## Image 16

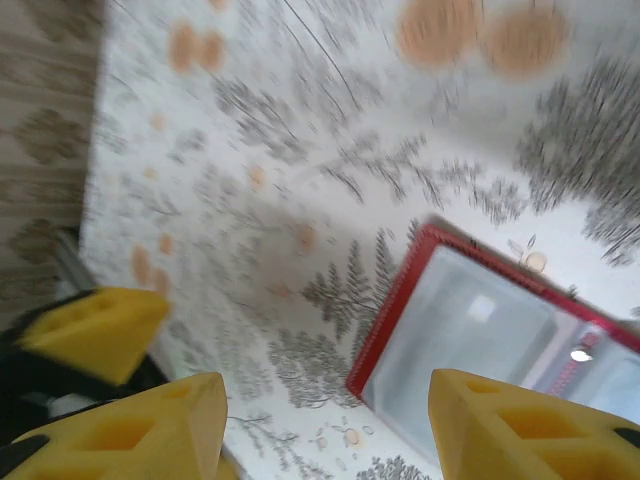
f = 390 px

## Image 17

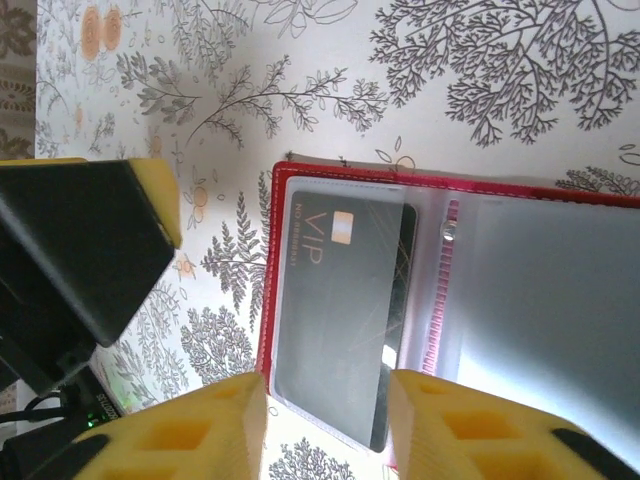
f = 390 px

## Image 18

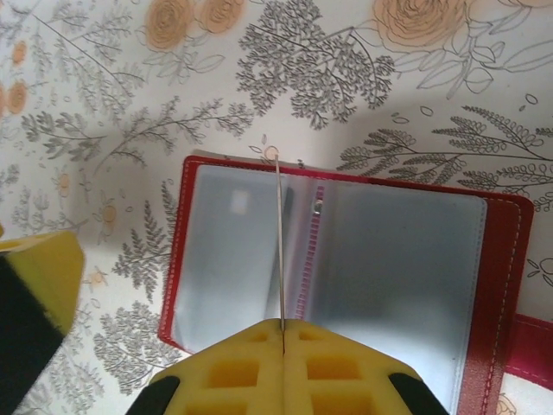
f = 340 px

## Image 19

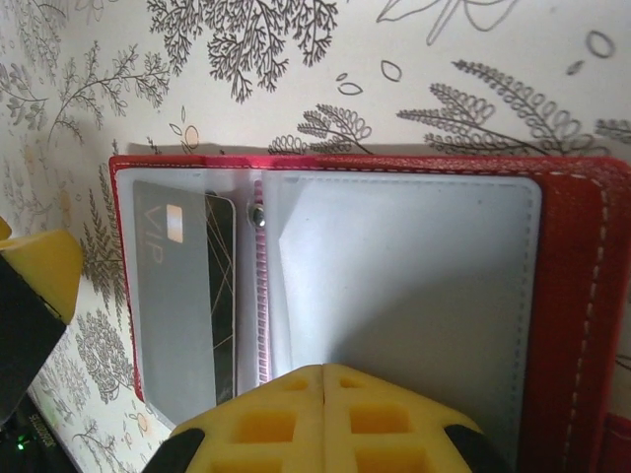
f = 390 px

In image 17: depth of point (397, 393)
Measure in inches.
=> Close to 3.0 inches.
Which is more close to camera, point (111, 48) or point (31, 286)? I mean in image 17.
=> Point (31, 286) is closer.
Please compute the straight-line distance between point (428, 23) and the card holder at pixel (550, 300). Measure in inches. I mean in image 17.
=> Straight line: 3.6 inches.
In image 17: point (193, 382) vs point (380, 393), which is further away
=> Point (193, 382).
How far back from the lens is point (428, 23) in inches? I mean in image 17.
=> It's about 4.9 inches away.
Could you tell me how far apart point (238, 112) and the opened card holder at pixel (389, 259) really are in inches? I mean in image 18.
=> approx 4.2 inches
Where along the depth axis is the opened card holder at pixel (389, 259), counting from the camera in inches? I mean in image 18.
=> I'd estimate 5.4 inches.
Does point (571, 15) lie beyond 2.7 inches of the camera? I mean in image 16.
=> yes
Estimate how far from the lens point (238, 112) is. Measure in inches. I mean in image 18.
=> Looks like 7.0 inches.
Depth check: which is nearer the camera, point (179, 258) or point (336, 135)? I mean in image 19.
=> That's point (336, 135).
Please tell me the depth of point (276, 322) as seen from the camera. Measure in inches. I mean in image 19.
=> Around 4.2 inches.
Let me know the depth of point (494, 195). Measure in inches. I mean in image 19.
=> 2.6 inches from the camera.
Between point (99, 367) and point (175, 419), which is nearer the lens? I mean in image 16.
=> Point (175, 419) is nearer.
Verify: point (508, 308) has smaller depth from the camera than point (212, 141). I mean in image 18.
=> yes
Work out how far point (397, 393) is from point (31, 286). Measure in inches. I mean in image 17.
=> Best guess: 4.0 inches.
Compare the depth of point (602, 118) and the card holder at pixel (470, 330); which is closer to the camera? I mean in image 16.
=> Point (602, 118) sits closer.
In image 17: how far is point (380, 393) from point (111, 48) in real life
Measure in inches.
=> It's about 11.5 inches.
